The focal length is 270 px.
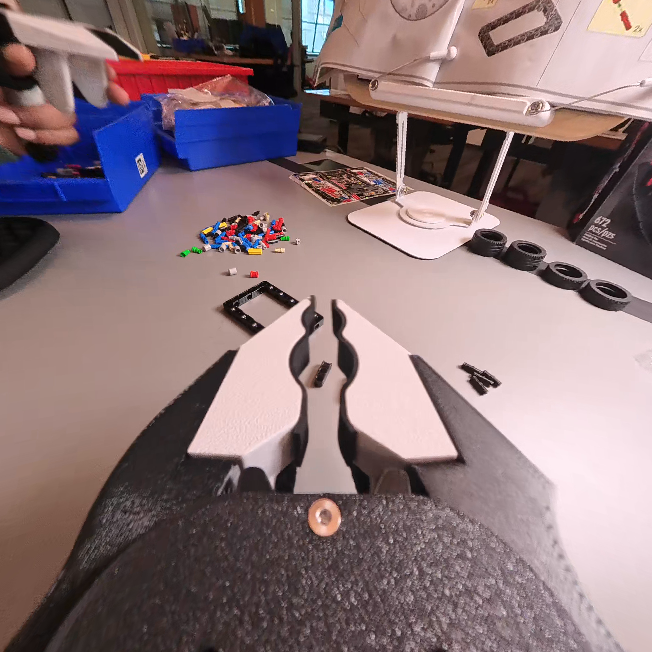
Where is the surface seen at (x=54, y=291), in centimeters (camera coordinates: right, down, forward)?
(-28.0, -3.6, 28.2)

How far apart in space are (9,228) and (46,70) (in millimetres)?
198

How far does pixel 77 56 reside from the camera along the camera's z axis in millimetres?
253

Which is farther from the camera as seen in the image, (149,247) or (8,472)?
(149,247)

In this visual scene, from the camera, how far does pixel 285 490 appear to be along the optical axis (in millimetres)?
167

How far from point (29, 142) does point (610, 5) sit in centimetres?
54.6

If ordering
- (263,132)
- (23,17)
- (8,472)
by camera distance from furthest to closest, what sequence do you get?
(263,132), (23,17), (8,472)

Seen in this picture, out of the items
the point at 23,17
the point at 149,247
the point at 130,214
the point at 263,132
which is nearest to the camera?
the point at 23,17

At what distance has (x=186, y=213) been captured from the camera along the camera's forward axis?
1.400 feet

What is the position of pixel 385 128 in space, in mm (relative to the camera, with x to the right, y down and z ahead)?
(406, -1336, 1854)

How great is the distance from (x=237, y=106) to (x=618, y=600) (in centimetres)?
82.2

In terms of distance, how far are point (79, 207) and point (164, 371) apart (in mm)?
353

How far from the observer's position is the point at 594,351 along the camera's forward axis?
0.862ft

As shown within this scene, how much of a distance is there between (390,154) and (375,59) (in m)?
2.148

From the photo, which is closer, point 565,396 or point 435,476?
point 435,476

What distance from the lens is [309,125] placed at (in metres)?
3.860

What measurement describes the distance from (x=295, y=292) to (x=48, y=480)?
0.232 m

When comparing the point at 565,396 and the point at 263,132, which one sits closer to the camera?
the point at 565,396

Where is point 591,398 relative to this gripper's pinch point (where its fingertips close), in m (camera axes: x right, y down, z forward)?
(0.218, 0.074, 0.072)

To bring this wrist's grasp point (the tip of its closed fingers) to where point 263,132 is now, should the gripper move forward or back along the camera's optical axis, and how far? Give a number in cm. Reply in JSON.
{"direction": "forward", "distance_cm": 44.6}

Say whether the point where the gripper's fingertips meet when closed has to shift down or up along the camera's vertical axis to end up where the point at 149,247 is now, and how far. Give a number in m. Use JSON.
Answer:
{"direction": "up", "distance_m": 0.086}

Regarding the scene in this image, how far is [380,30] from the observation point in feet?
1.057

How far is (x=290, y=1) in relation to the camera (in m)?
4.811

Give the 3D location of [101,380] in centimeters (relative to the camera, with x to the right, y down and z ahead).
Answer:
(-17.5, 4.2, 21.3)

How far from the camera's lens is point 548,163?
4.705ft

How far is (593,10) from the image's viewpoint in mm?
233

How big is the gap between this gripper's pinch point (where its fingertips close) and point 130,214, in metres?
0.424
